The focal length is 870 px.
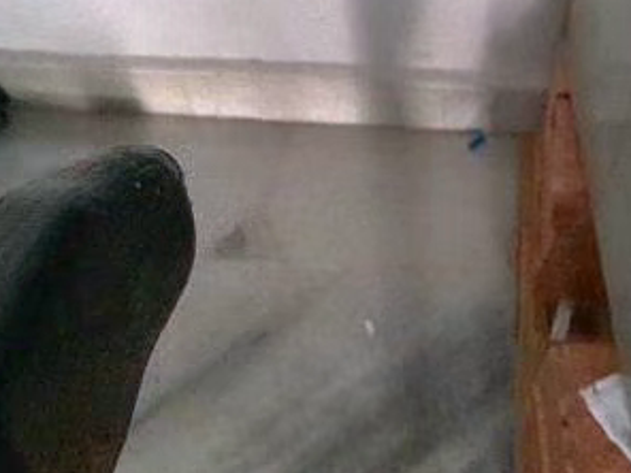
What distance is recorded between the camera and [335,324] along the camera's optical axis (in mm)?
850

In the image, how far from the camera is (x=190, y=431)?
818 mm

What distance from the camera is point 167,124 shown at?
97.7 centimetres

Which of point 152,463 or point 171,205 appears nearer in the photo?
point 171,205

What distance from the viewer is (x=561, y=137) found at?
27.74 inches

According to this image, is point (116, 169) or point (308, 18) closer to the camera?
point (116, 169)

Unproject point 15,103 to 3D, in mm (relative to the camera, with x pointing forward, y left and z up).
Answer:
(1009, 341, 154)

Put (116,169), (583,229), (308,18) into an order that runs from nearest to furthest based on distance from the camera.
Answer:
1. (116,169)
2. (583,229)
3. (308,18)

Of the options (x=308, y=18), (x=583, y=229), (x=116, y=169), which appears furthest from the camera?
(x=308, y=18)

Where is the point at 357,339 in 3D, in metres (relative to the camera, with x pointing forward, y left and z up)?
(0.840, -0.040, -0.098)

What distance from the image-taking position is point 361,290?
0.86m

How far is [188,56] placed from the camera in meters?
0.90

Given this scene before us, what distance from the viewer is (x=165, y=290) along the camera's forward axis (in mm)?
103

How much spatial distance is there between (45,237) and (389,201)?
0.83 m

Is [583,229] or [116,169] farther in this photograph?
[583,229]

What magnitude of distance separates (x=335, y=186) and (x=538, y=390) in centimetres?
34.1

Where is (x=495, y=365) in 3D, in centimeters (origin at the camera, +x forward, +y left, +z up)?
(81.1, -16.8, -12.0)

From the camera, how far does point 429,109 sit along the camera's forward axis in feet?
3.00

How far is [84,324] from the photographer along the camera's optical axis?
7.7cm

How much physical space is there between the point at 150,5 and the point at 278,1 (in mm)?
129

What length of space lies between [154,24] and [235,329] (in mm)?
313

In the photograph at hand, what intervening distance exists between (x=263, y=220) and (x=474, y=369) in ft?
0.87

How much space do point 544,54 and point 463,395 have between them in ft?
1.11
